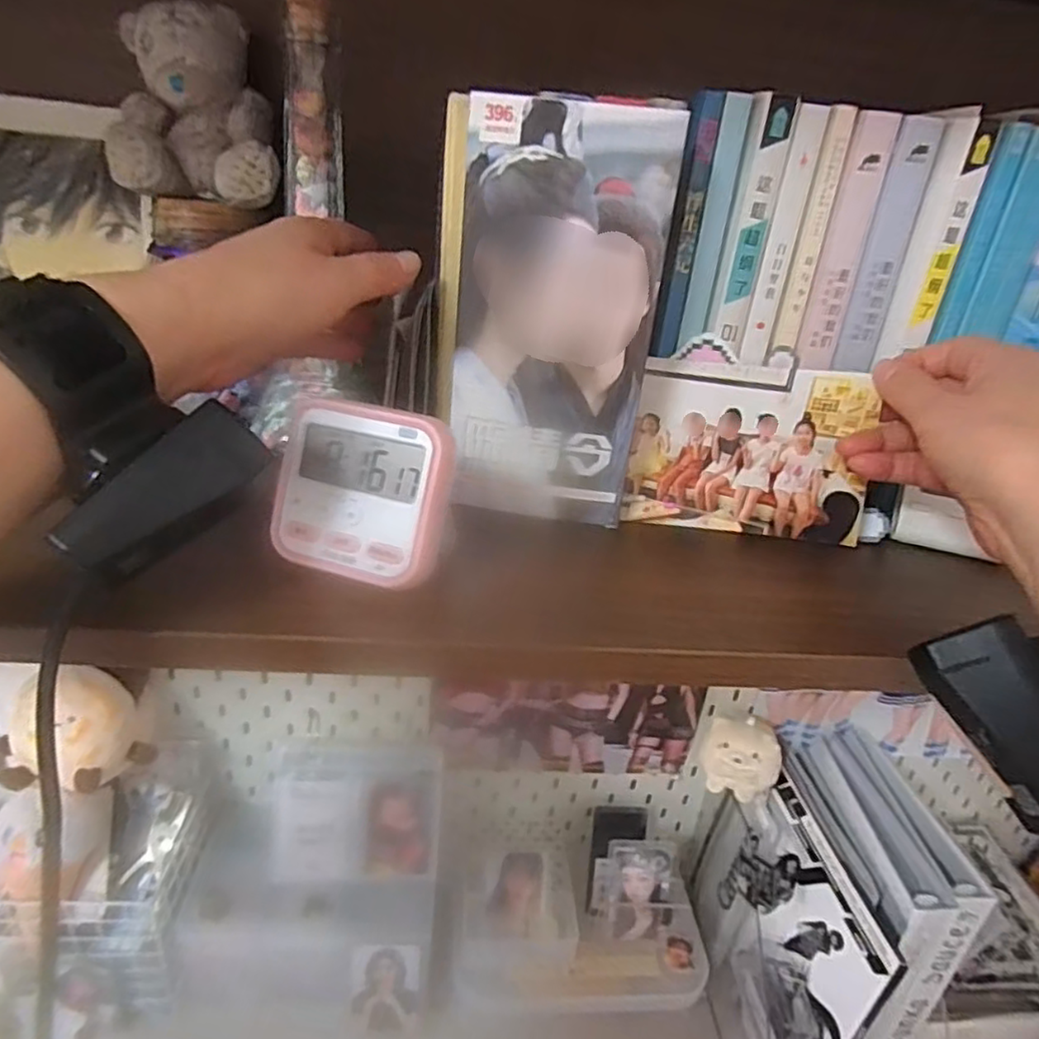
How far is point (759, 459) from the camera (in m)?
0.343
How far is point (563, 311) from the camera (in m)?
0.308
